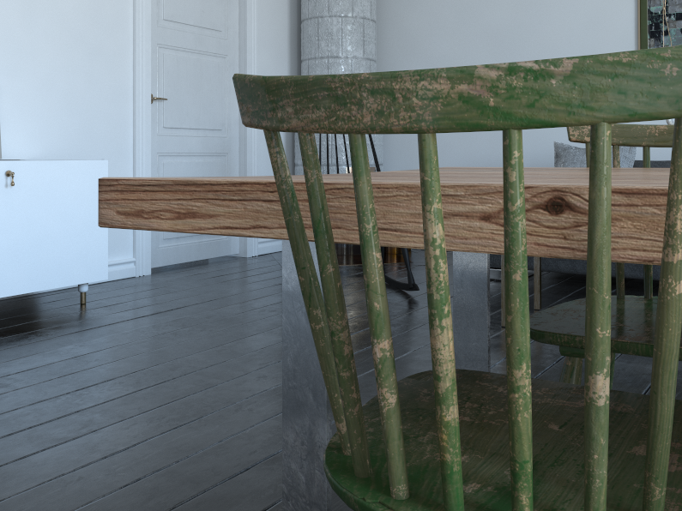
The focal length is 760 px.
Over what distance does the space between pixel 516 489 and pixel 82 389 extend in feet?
7.10

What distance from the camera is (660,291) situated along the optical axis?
569 mm

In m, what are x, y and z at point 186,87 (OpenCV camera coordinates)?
(-1.06, -1.15, 5.13)

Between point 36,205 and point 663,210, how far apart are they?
11.3 ft

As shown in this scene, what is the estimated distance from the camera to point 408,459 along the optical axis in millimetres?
784

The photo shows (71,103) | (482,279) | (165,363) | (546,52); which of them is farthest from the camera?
(546,52)

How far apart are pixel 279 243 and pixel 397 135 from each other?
129 cm

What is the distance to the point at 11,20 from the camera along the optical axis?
3974mm

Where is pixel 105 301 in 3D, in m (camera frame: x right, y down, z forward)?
(-1.21, 0.23, 4.03)

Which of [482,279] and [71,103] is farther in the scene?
[71,103]

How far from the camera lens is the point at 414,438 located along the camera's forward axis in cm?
84

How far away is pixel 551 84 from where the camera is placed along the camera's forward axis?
0.52 m

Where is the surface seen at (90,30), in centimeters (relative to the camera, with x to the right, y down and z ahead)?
(-148, -132, 438)

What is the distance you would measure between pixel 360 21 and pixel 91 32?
6.92 ft

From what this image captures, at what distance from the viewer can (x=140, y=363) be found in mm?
2836

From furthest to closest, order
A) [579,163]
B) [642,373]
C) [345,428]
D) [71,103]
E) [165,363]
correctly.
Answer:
[579,163], [71,103], [165,363], [642,373], [345,428]

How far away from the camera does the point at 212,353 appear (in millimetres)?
2962

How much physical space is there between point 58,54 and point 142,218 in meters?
3.73

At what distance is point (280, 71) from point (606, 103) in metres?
5.57

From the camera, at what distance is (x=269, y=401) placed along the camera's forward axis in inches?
94.1

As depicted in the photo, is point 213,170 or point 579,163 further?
point 213,170

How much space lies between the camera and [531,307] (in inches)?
147
